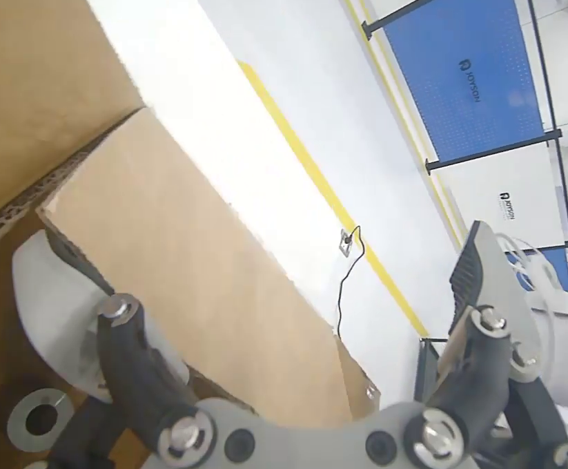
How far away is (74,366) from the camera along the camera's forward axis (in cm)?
8.7

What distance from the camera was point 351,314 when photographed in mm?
1783

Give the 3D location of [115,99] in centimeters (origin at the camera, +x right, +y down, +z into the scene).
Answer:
(-8.3, -6.6, 16.3)

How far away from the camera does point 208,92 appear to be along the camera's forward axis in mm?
429

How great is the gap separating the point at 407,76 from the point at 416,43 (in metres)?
0.276

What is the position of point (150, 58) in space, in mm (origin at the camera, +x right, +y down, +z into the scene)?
(-152, -198, 369)

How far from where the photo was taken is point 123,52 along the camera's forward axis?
1.131 ft

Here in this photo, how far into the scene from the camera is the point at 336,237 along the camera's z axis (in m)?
0.642

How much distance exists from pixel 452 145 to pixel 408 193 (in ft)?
2.508

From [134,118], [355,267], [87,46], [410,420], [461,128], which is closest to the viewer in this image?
[410,420]

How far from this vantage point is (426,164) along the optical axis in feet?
10.485

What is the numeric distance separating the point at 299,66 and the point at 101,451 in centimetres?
197.0

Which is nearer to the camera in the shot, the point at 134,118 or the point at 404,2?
the point at 134,118

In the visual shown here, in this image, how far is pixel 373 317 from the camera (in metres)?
1.933

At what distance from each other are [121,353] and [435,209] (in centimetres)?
357.0

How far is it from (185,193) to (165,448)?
143mm

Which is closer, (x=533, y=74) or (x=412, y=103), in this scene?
(x=533, y=74)

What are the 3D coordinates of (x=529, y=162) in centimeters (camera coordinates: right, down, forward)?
(224.0, -64.8, 276.0)

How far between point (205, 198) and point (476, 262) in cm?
15.0

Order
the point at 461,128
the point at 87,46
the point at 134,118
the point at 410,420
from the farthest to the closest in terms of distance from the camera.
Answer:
1. the point at 461,128
2. the point at 134,118
3. the point at 87,46
4. the point at 410,420

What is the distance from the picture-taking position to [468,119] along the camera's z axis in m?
2.722

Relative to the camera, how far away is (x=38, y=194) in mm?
133
